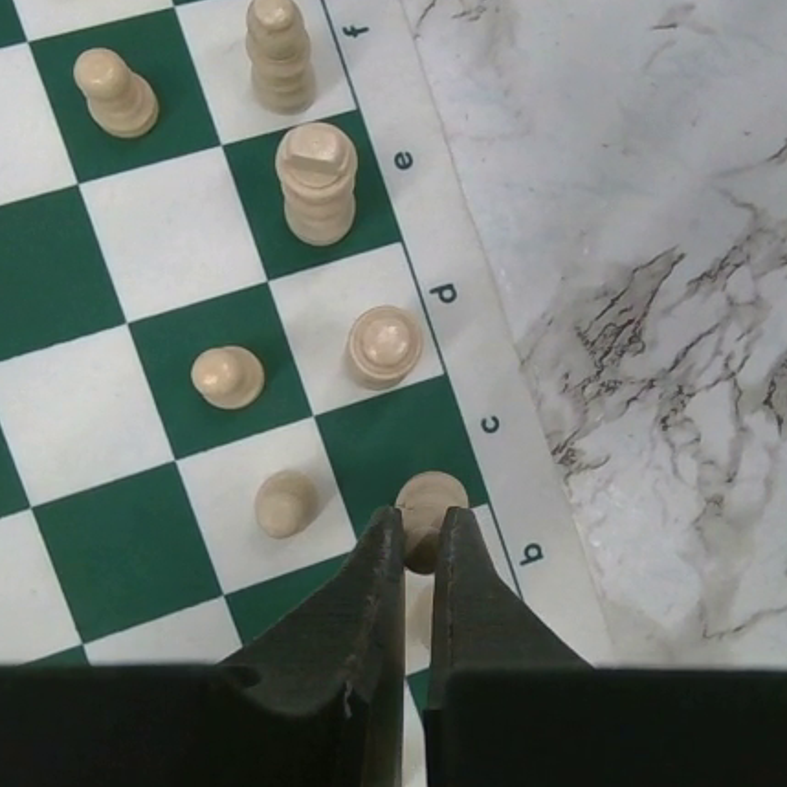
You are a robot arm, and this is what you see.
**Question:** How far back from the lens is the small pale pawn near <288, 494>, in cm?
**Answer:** About 20.4 cm.

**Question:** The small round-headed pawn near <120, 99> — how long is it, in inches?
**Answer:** It comes to about 0.9 in.

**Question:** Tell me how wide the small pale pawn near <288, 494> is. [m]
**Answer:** Approximately 0.016 m.

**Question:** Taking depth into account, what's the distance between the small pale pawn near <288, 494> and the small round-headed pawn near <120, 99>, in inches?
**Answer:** I'd say 4.0 in.

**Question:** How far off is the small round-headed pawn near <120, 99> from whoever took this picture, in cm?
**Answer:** Close to 18.5 cm.

